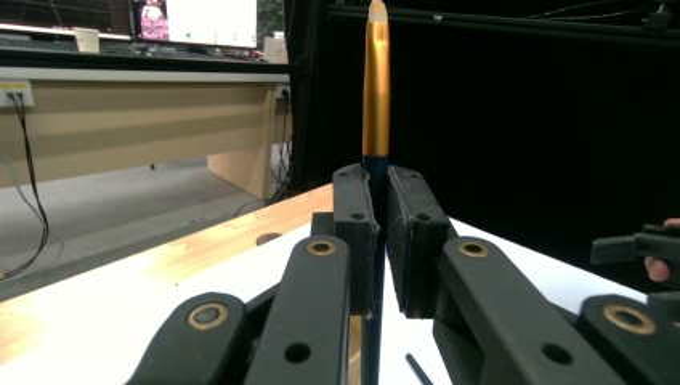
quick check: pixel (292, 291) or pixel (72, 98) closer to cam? pixel (292, 291)
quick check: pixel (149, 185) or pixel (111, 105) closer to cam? pixel (111, 105)
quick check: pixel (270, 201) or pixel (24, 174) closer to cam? pixel (24, 174)
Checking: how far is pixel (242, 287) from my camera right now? about 14.0 inches
